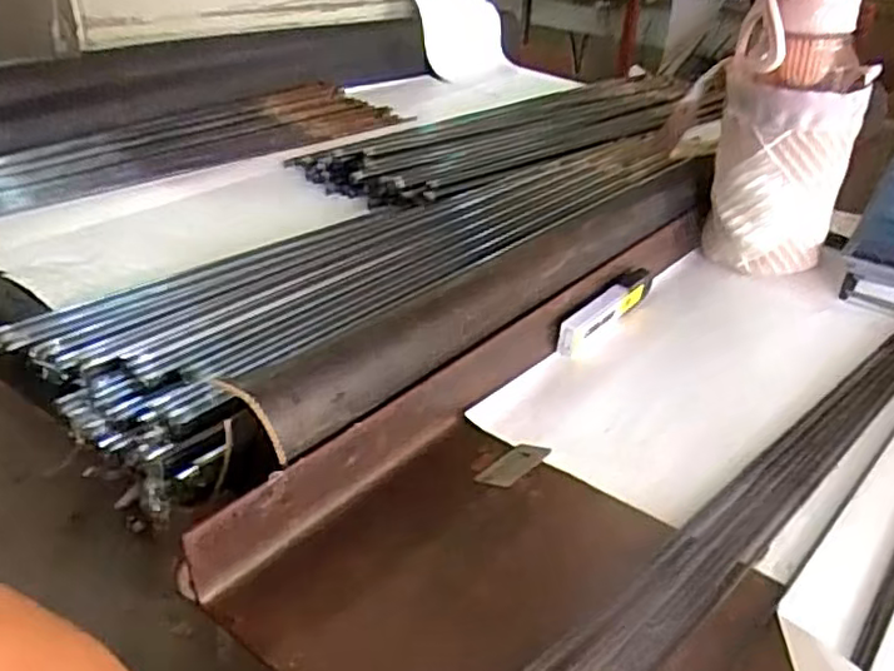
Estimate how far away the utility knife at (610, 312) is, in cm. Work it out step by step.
Edges: (555, 349), (651, 274)
True span across the line of sight ≈ 8.9 cm
Span in the image = √((651 − 555)² + (349 − 274)²) = 122 px
Focal length ≈ 770 px
Depth = focal length × true span ÷ span in the image = 770 × 8.9 ÷ 122 = 56.2 cm
